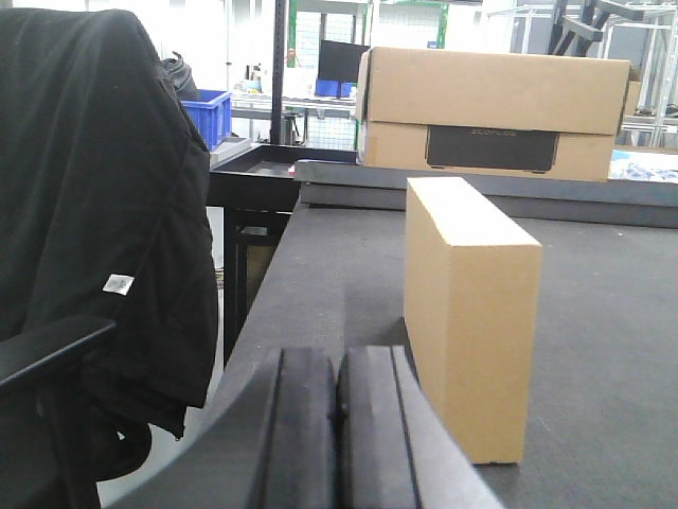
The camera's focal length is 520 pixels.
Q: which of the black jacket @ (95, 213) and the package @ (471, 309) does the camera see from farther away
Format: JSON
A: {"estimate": "black jacket"}
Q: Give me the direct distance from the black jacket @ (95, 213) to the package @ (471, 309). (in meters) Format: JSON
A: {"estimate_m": 0.710}
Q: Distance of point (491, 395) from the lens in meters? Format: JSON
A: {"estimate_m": 0.321}
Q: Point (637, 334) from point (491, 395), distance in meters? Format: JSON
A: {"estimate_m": 0.319}
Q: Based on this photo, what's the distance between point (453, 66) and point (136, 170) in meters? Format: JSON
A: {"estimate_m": 0.600}
